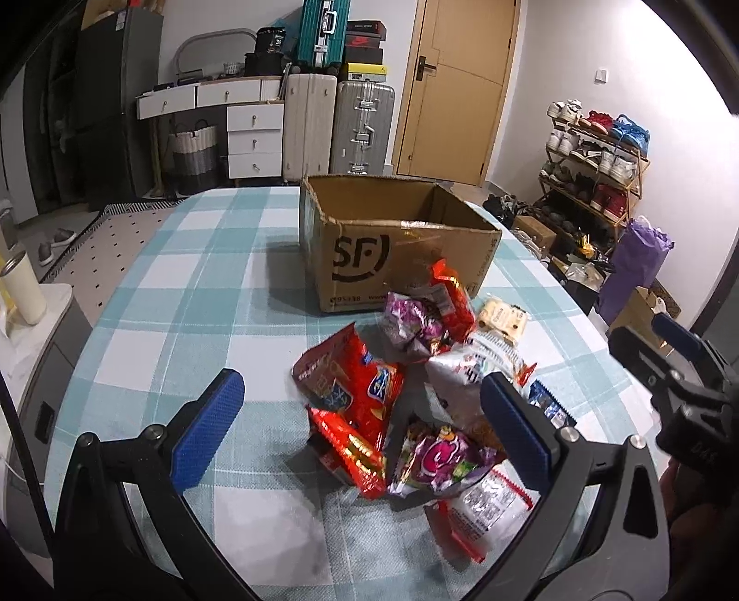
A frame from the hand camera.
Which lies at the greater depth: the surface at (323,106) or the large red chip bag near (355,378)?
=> The surface at (323,106)
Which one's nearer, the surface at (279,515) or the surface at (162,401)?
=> The surface at (279,515)
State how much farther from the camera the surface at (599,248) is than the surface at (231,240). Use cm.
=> About 93 cm
